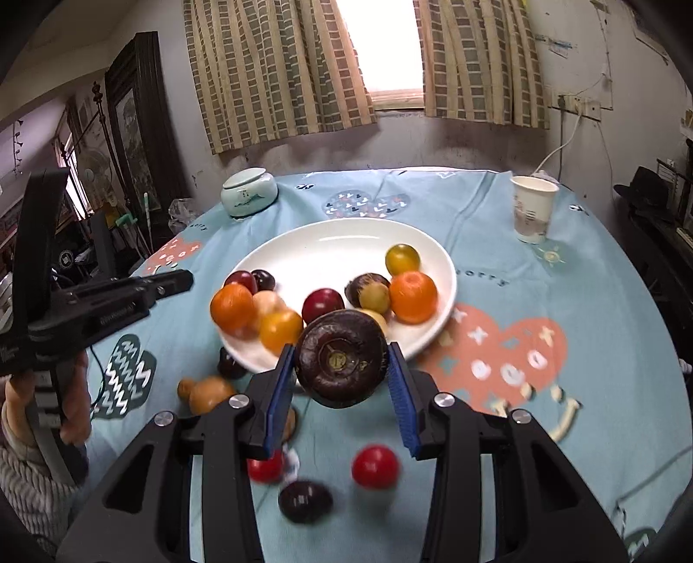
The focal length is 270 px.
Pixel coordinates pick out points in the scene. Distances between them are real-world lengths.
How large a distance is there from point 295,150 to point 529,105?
1030 mm

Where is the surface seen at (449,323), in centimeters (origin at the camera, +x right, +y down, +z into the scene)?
(10.3, 3.9, 24.2)

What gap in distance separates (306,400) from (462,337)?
149mm

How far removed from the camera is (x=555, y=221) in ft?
1.06

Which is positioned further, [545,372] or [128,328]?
[128,328]

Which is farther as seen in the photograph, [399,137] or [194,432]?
[399,137]

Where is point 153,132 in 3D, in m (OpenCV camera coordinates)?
(-1.139, -0.905, 1.101)

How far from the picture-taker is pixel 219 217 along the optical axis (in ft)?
1.96

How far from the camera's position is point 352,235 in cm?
36.4

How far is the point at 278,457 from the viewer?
0.15m

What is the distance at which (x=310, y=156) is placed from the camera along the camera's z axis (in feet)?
3.74

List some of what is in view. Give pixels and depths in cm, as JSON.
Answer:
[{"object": "dark purple round fruit", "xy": [340, 357], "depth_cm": 10.7}, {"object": "white plate", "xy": [347, 235], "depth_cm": 36.6}, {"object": "lidded ceramic jar", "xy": [248, 190], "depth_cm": 53.1}, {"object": "paper cup", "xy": [532, 208], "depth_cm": 27.9}, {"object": "dark plum", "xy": [304, 501], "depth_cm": 12.1}]

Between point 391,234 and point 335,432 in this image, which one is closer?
point 335,432

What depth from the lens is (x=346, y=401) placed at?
10.3cm

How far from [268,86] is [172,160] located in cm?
86.1

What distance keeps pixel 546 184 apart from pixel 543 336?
232 mm

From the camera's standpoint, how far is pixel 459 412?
6.6 centimetres

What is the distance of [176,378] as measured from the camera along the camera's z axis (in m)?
0.24
